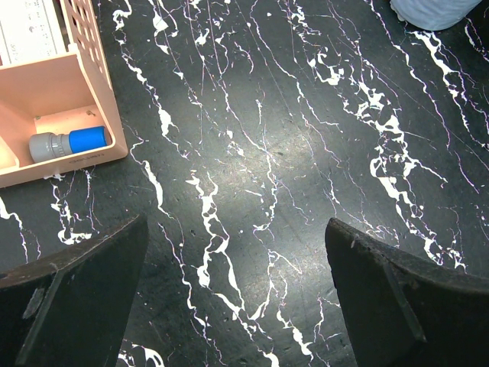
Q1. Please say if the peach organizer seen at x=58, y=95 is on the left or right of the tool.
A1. left

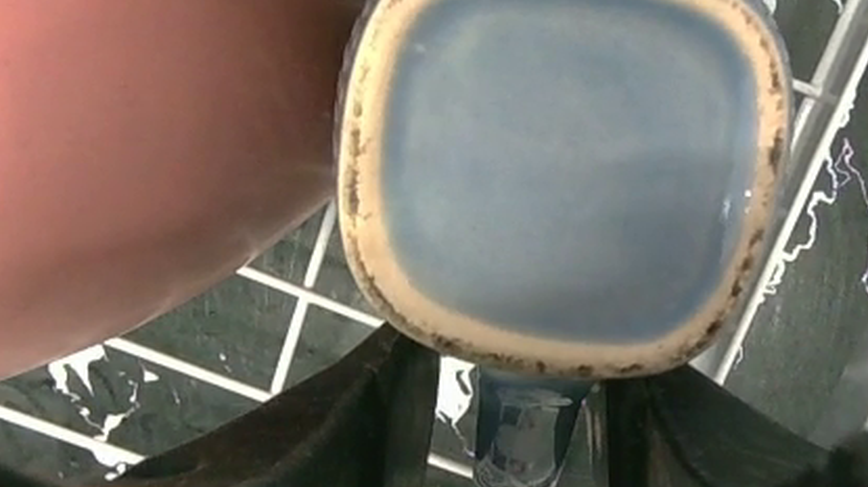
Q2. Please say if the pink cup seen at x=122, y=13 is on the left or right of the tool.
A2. left

